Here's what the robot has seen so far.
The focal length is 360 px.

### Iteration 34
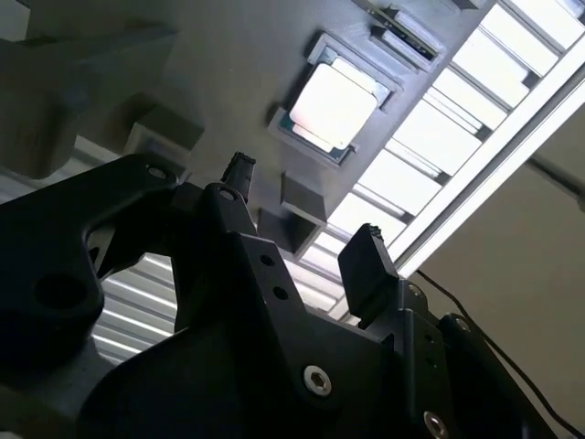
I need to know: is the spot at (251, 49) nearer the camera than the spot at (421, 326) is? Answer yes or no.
no
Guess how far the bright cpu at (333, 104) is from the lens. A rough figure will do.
0.21m

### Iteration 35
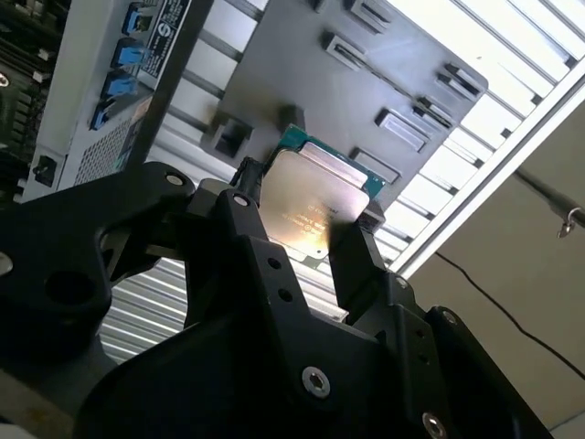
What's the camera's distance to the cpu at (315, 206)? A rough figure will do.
0.14m
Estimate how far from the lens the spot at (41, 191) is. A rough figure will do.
0.22m
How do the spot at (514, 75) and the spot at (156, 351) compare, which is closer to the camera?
the spot at (156, 351)
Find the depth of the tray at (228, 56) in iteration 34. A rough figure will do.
0.21m
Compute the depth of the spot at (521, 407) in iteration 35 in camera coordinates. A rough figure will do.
0.09m

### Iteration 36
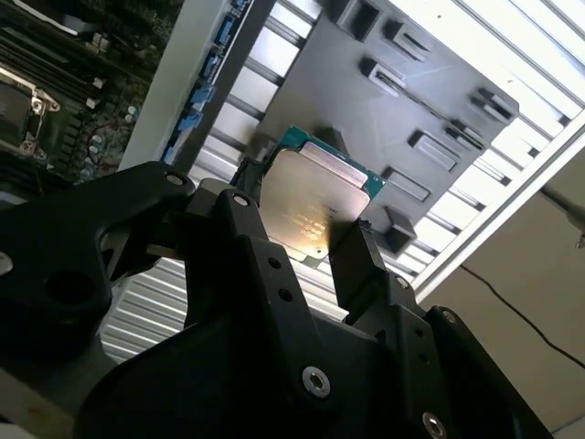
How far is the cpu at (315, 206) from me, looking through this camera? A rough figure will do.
0.14m
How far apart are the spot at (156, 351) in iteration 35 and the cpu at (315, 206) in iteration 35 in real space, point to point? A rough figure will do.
0.09m
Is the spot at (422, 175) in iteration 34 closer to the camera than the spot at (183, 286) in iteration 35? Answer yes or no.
yes

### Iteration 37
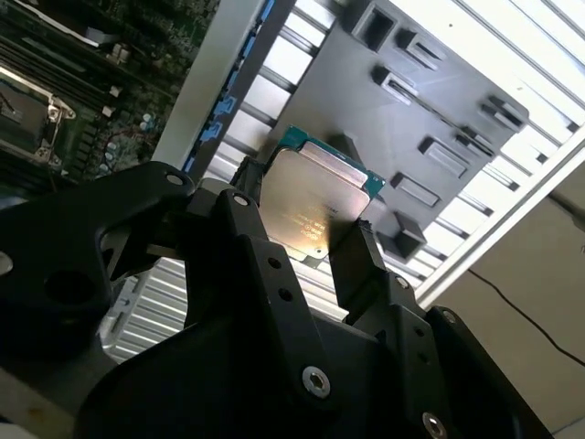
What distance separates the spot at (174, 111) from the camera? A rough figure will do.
0.19m
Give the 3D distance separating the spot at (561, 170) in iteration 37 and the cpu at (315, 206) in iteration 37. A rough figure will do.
0.40m
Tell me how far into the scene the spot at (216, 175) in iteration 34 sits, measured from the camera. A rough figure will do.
0.25m
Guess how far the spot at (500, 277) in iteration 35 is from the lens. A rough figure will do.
1.53m
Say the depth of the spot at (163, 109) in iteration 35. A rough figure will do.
0.35m
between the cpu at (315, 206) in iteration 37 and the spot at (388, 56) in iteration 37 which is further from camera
the spot at (388, 56) in iteration 37
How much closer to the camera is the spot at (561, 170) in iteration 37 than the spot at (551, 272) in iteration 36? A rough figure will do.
1.11m
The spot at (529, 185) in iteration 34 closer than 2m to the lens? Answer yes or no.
yes
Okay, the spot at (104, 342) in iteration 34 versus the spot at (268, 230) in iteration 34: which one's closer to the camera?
the spot at (268, 230) in iteration 34
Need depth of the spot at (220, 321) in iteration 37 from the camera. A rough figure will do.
0.08m
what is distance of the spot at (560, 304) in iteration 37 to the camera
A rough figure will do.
1.62m
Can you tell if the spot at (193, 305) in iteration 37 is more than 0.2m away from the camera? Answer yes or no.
no
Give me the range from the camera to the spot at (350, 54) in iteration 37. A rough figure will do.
0.33m
